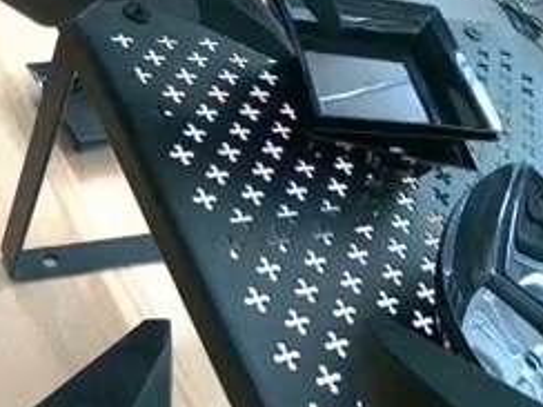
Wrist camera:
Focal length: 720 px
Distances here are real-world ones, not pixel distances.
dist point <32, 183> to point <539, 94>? 21.7 cm.
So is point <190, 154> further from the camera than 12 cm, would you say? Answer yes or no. Yes.
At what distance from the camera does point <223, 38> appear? 24.2 cm.
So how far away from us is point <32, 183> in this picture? 27.0 cm.
